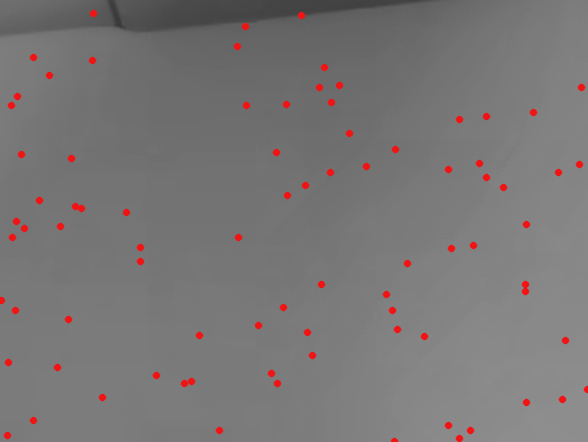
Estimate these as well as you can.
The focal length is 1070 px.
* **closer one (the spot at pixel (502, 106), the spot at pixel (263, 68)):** the spot at pixel (502, 106)
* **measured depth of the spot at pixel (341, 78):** 70.3 cm
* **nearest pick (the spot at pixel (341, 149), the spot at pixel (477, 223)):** the spot at pixel (477, 223)
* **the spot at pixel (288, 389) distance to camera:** 44.9 cm
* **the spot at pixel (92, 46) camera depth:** 84.3 cm
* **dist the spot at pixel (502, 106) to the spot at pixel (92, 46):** 36.0 cm
